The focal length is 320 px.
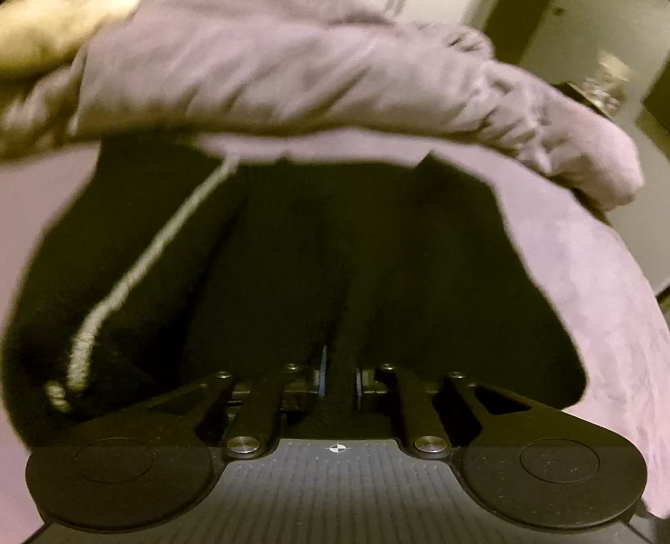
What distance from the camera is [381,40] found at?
1.266 feet

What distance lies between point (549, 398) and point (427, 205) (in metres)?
0.216

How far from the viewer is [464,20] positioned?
139.2cm

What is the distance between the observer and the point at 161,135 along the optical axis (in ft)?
1.084

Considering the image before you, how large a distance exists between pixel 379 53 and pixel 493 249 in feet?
1.025

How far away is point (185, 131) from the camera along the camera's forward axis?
1.133 ft

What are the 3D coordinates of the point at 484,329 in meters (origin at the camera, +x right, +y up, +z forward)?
(0.125, -0.047, 0.242)

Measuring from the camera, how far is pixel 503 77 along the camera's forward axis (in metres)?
0.449

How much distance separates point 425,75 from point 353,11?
0.341 metres

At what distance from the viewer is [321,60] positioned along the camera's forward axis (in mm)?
350

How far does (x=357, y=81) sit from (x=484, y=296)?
0.314m

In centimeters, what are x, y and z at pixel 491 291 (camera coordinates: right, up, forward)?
(13.9, -1.7, 26.0)

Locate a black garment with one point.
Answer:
(293,251)

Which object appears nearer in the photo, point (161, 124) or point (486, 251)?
point (486, 251)

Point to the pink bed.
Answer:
[598, 284]

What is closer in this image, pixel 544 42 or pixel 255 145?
pixel 255 145

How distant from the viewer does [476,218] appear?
0.284 meters

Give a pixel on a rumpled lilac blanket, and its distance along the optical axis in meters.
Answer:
(272, 81), 0.339 meters

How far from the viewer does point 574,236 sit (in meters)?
0.415
